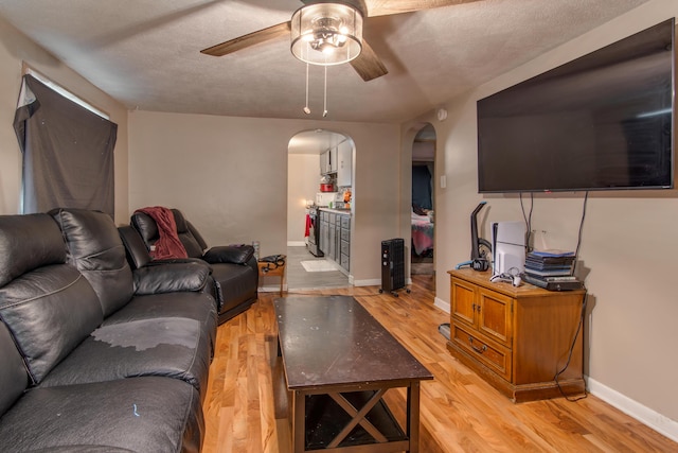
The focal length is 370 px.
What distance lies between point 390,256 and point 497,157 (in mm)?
2033

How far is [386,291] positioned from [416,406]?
3.14 meters

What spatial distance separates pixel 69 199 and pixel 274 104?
213 cm

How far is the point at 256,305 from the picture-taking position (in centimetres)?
410

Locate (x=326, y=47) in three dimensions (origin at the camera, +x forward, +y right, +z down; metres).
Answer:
(1.78, -0.06, -0.87)

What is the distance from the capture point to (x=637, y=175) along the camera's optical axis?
184cm

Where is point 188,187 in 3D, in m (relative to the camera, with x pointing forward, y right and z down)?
(4.49, -1.85, -0.48)

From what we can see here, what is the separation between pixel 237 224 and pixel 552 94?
3620 millimetres

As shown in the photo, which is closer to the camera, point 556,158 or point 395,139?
point 556,158

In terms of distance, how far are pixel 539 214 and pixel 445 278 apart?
1499 millimetres

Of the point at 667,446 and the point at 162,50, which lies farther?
the point at 162,50

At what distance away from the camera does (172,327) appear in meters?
1.87

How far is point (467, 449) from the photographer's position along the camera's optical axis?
5.57ft

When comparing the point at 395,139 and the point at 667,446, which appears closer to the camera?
the point at 667,446

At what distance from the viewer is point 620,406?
207 cm

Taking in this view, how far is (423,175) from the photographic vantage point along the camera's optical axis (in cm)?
785

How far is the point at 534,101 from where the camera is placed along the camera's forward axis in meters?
2.41

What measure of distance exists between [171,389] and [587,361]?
7.82 ft

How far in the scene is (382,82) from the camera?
10.6 feet

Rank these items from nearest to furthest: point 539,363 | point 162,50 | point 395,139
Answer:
point 539,363, point 162,50, point 395,139

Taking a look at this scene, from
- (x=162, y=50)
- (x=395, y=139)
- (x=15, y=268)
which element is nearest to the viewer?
(x=15, y=268)

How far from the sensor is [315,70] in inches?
117

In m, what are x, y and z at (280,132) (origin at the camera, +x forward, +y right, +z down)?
(4.71, -0.75, -1.21)
